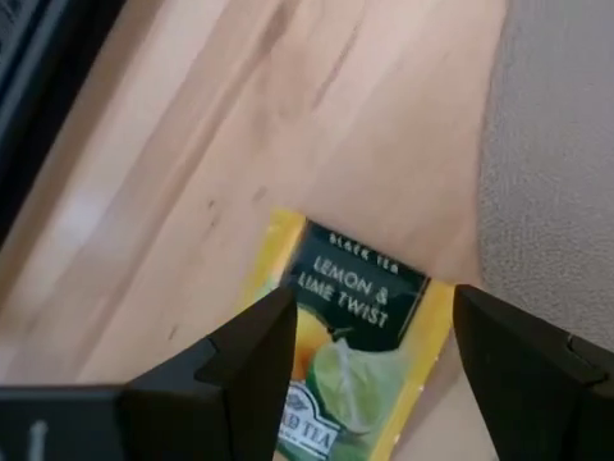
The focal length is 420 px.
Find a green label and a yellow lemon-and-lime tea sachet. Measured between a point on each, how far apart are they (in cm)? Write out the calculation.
Green label: at (360, 288), depth ≈ 11.9 cm
Yellow lemon-and-lime tea sachet: at (375, 314), depth ≈ 11.8 cm
Difference across the image ≈ 0.8 cm
Depth difference = 11.9 - 11.8 = 0.1 cm
Straight-line distance = √(difference across the image² + depth difference²) = √(0.8² + 0.1²) = 0.8 cm
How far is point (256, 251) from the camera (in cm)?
13.4
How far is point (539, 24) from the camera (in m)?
0.11
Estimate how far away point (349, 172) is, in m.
0.12
